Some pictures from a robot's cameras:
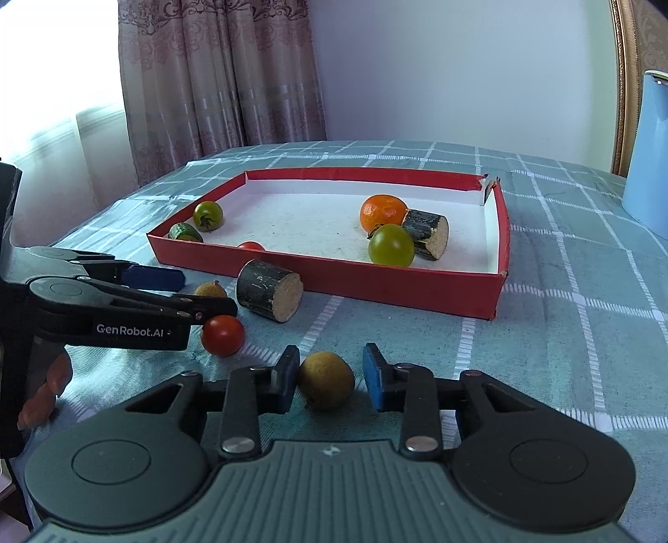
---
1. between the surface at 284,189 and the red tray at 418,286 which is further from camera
the surface at 284,189
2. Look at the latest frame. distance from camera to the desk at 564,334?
16.1 centimetres
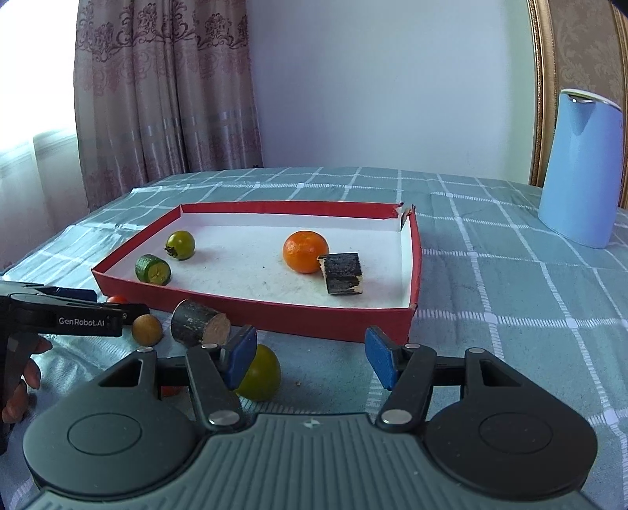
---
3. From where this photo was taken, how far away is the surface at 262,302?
19.8 centimetres
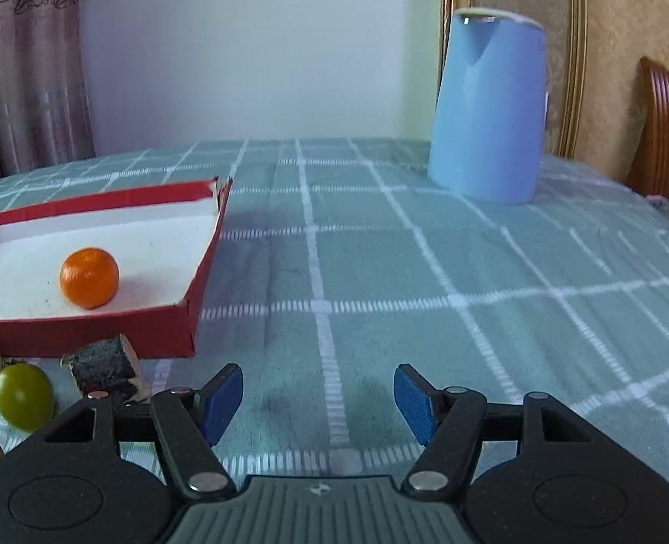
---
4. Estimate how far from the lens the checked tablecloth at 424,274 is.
26.8 centimetres
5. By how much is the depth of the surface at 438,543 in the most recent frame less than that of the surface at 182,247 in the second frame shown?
26.9 centimetres
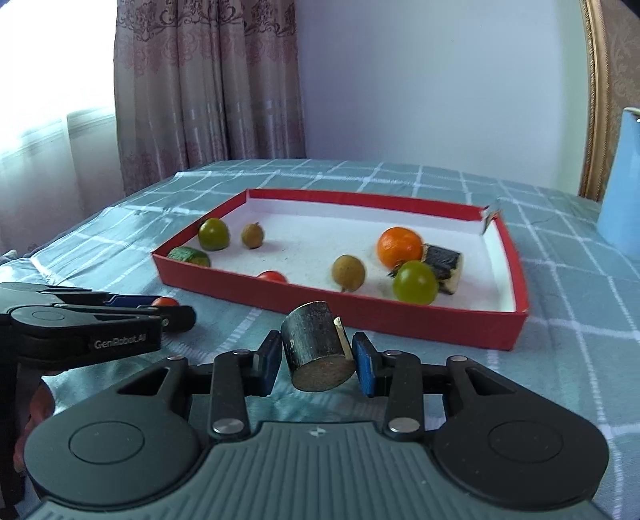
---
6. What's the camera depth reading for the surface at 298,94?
125.6 centimetres
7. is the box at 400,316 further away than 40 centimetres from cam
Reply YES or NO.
NO
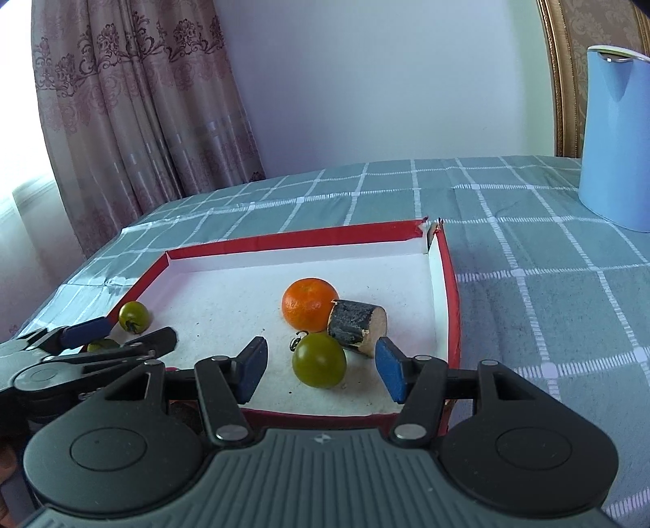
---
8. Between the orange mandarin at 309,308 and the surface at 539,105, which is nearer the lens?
the orange mandarin at 309,308
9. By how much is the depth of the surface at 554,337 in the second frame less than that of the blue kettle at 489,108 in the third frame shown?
19.7 centimetres
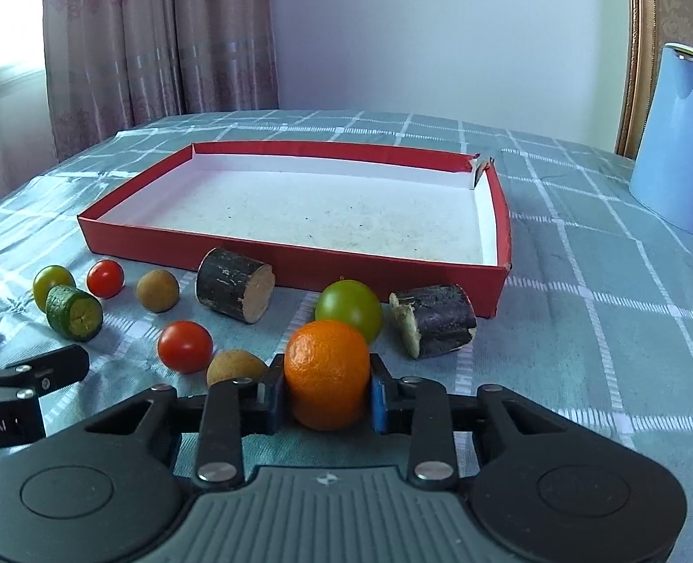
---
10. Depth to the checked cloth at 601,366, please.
16.9 centimetres
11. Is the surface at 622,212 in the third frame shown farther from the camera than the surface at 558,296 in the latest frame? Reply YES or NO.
YES
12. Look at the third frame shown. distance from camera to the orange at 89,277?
20.5 centimetres
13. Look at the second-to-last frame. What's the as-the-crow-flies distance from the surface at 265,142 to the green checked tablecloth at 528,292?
129.5 centimetres
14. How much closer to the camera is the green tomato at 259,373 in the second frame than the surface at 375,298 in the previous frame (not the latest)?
9.5 centimetres
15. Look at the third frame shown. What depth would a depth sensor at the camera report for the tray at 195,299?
19.8 centimetres
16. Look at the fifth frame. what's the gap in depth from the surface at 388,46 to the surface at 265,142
47.7 centimetres
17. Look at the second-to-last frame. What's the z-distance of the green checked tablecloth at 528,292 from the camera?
21.1 centimetres
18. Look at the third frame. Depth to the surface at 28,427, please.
12.2 centimetres
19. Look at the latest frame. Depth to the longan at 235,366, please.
13.3 centimetres
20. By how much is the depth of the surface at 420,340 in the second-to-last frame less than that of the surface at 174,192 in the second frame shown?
38.9 centimetres
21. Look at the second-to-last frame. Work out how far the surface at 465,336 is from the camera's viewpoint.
19.7 centimetres
